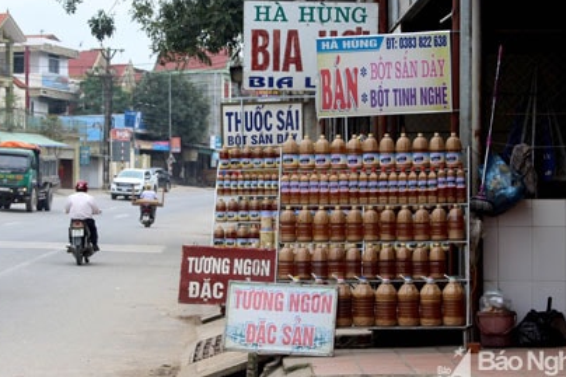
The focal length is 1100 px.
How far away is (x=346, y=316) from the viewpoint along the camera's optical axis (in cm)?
942

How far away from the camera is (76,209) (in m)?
21.7

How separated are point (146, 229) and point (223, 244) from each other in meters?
22.1

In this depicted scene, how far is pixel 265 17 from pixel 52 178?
3697cm

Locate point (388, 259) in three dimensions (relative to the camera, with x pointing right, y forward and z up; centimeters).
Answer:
(92, 952, -62)

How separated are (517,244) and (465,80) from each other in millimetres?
1525

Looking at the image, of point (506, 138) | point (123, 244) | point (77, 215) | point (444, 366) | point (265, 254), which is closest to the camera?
point (444, 366)

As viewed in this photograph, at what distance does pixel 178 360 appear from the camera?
1121cm

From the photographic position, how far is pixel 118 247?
88.9 feet

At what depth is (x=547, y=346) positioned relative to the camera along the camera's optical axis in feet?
30.1

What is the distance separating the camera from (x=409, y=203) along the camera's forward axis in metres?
9.60

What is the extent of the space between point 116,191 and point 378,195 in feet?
187

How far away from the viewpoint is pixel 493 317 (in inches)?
360

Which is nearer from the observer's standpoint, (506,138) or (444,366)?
(444,366)

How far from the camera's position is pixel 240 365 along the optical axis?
31.1 feet

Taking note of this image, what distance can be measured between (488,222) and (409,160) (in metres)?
0.87

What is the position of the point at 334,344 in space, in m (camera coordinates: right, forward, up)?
(0.42, 9.12, -1.29)

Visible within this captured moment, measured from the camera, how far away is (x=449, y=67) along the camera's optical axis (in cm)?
987

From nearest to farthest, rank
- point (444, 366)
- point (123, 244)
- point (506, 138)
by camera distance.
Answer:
point (444, 366), point (506, 138), point (123, 244)

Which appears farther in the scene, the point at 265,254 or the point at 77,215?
the point at 77,215

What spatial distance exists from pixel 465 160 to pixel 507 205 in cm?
56

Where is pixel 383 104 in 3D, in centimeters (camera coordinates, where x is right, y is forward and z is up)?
(93, 1019, 78)
